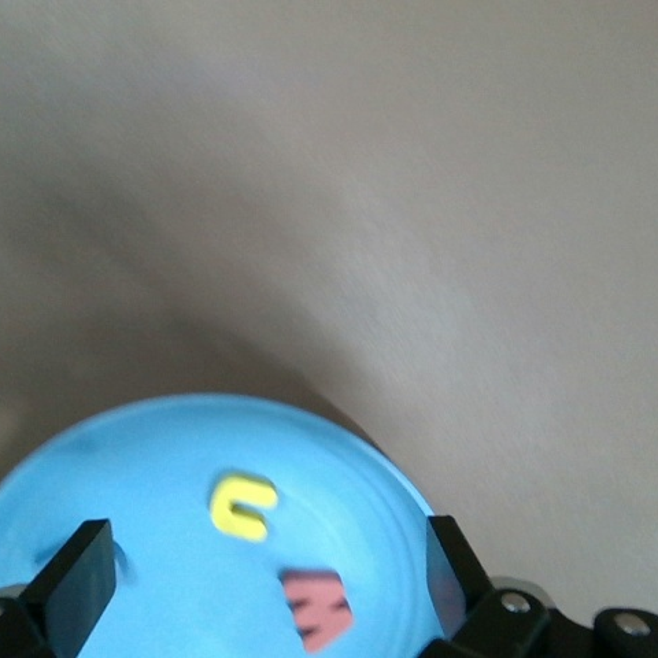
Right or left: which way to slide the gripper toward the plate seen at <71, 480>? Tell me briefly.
The plate? left.
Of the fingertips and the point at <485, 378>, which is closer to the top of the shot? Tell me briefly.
The point at <485, 378> is nearer the top of the shot than the fingertips.
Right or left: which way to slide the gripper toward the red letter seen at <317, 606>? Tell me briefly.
The red letter seen at <317, 606>? right.
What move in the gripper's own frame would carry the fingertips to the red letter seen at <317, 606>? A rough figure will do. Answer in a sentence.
It's 2 cm to the right, 6 cm down and 5 cm forward in the gripper's frame.
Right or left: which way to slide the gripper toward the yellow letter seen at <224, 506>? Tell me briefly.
The yellow letter seen at <224, 506>? left.
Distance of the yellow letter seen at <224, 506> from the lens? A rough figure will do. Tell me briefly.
Maybe 21 cm.
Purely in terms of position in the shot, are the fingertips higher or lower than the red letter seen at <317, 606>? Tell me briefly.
The fingertips are higher in the shot.
